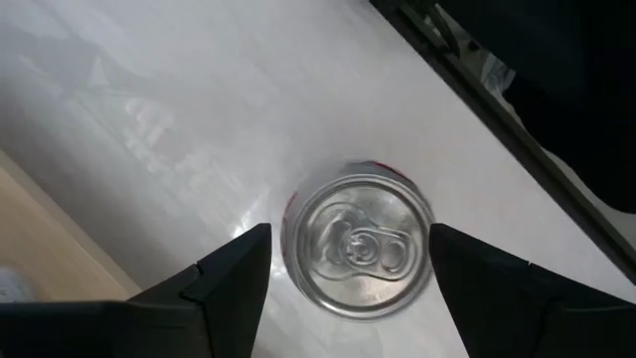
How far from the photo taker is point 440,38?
0.708 ft

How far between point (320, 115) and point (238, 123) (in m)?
0.057

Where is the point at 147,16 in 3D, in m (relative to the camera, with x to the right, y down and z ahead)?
(-0.124, -0.118, 0.226)

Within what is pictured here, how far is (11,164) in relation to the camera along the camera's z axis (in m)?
0.186

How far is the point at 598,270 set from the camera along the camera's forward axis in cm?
21.2

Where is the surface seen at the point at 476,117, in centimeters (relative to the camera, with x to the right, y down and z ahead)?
(10.5, -4.4, 21.7)

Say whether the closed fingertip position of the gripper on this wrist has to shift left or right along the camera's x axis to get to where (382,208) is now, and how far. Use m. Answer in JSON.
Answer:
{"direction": "right", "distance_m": 0.028}

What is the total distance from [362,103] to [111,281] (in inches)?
7.41

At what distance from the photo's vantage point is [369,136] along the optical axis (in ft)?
0.720

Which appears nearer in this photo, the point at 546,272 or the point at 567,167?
the point at 546,272

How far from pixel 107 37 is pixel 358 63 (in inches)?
7.05

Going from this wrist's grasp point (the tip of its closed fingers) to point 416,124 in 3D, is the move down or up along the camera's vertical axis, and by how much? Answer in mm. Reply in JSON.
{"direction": "up", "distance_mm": 58}

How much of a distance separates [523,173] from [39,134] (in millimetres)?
336

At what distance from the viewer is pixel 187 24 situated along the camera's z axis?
0.739 ft

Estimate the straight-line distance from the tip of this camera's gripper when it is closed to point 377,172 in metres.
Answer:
0.112

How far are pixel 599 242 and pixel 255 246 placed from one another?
9.50 inches

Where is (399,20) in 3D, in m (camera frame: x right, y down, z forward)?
(0.053, -0.111, 0.219)

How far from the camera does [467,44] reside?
0.214 metres

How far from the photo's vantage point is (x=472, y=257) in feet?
0.264

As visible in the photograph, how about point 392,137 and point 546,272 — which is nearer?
point 546,272

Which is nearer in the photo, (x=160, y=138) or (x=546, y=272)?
(x=546, y=272)

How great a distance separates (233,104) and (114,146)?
0.293ft

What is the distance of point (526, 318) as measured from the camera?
2.48 inches

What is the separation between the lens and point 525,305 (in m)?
0.063

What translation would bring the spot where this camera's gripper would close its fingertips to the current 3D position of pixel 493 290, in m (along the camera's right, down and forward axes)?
(0.029, 0.006, -0.037)
